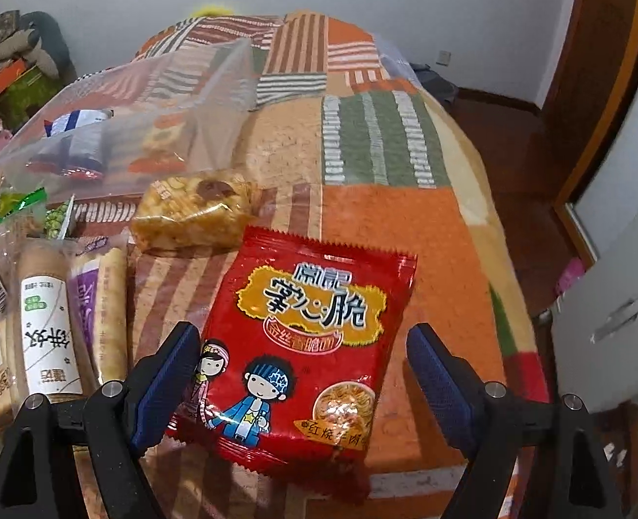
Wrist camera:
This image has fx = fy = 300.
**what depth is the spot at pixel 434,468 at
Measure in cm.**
About 10.4 cm

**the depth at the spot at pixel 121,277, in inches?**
About 5.7 in

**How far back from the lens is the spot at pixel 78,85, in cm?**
About 23.4 cm

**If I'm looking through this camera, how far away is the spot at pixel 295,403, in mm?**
About 97 mm

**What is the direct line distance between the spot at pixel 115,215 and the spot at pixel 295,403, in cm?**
About 20.5 cm

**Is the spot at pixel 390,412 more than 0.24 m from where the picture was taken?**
No

